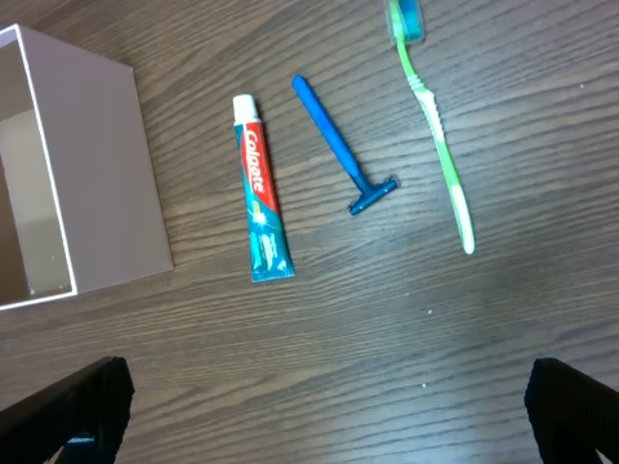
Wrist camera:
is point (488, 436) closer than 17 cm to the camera No
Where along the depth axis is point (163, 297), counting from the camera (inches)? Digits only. 15.3
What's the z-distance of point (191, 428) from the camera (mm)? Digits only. 390
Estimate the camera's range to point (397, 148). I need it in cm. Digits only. 30.7
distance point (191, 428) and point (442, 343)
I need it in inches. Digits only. 9.6
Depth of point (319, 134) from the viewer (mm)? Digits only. 326
